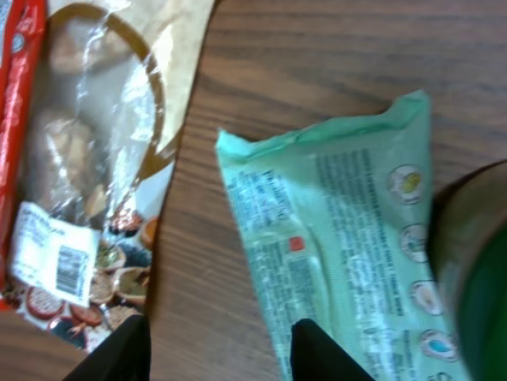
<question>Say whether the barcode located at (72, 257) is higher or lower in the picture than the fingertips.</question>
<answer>higher</answer>
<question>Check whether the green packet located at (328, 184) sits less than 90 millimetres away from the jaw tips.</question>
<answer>yep</answer>
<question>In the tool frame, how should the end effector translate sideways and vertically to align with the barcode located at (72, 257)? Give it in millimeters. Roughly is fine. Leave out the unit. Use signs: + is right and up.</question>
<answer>[-71, -30]</answer>
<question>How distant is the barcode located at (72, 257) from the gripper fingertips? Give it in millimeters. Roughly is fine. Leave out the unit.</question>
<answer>110</answer>
